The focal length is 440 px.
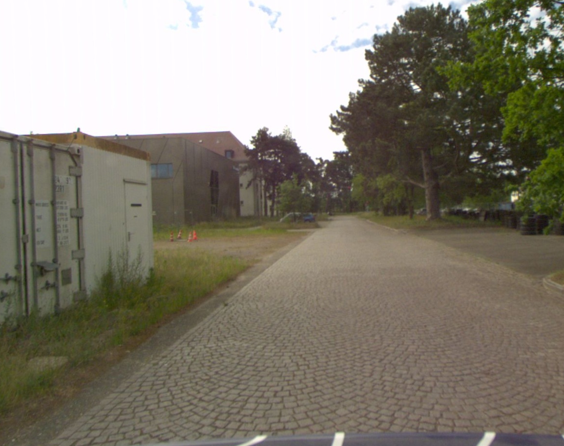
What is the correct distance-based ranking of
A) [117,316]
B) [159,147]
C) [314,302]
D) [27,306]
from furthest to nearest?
1. [159,147]
2. [314,302]
3. [117,316]
4. [27,306]

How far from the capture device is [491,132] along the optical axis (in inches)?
892

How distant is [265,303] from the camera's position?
8.09 m

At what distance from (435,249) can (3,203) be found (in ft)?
47.2

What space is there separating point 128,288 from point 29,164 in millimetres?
2585

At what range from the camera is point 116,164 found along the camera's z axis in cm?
846

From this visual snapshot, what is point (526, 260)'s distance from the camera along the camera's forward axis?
39.8 ft

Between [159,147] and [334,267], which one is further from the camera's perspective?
[159,147]

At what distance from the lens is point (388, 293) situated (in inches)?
335

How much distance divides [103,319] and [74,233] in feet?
6.00

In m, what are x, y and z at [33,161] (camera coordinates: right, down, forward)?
(-3.24, -0.83, 6.44)

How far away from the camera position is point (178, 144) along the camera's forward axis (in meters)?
50.7

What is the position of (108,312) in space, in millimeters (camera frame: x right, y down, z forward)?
(-2573, 1372, 7323)

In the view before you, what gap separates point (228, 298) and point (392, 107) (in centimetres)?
2588

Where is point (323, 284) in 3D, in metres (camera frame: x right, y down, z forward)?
(1.00, 1.34, 9.75)

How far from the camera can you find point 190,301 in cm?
822

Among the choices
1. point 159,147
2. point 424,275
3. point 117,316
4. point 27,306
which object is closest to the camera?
point 27,306

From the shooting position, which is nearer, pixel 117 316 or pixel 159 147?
pixel 117 316

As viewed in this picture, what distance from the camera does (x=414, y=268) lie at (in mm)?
11857

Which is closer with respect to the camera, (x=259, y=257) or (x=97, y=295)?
(x=97, y=295)

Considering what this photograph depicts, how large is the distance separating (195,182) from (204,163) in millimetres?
4413

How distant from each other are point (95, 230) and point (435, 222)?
89.2ft

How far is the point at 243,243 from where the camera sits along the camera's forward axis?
77.6ft
